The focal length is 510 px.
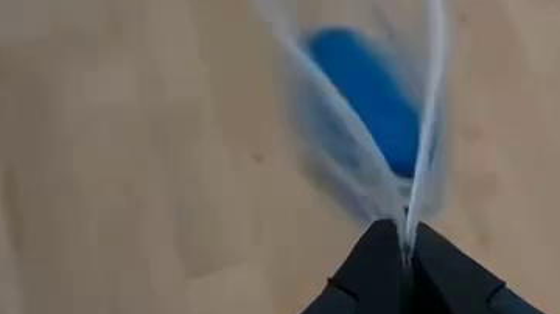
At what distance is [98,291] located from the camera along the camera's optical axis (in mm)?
295

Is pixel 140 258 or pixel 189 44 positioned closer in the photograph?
pixel 140 258

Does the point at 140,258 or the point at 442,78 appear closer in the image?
the point at 140,258

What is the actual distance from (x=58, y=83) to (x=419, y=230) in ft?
0.955

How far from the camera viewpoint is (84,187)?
1.022 feet

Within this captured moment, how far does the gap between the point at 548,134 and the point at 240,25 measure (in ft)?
0.722

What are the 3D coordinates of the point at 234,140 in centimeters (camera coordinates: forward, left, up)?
(31.9, 2.7, 1.0)

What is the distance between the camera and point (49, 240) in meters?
0.303

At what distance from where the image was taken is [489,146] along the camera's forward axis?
12.47 inches

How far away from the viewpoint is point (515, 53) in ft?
1.101

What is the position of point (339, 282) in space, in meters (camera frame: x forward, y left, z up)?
(0.074, -0.009, -0.019)

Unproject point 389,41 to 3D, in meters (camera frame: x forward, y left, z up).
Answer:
(0.338, -0.076, 0.079)

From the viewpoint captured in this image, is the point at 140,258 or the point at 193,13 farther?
the point at 193,13

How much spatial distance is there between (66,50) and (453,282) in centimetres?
32.0

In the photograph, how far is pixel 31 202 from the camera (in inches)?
12.18

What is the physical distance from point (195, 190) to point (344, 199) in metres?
0.090

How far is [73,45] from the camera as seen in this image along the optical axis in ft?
1.107

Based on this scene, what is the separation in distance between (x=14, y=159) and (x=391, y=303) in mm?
302

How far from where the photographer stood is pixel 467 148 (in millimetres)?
316

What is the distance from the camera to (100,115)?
324 millimetres

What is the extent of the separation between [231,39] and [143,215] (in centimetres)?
12.5
